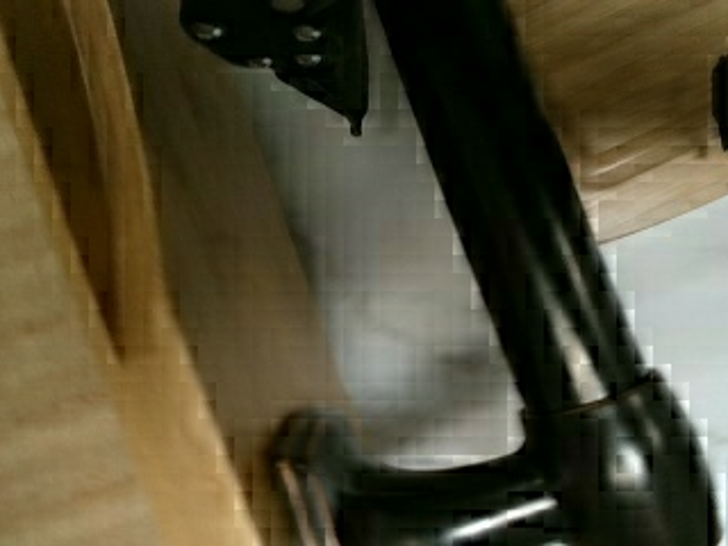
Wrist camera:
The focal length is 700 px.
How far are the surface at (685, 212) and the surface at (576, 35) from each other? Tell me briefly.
Somewhere around 5.9 cm.

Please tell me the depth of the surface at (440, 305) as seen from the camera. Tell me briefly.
Estimated at 20.6 cm.

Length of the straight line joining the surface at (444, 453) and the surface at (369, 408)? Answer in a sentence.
It's about 2.6 cm.

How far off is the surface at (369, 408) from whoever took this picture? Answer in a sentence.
The depth is 20.9 cm.

